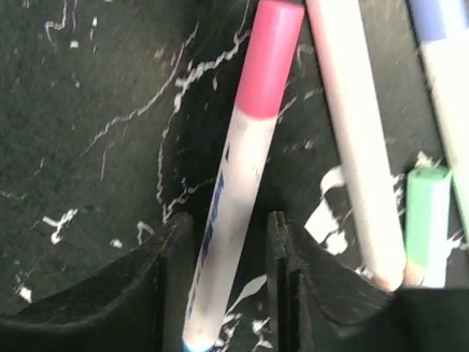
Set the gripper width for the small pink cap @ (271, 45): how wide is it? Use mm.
approx. 12 millimetres

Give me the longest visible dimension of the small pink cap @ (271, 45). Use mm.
approx. 30 millimetres

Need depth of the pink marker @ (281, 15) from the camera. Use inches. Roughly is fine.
approx. 5 inches

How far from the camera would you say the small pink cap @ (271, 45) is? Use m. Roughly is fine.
approx. 0.12 metres

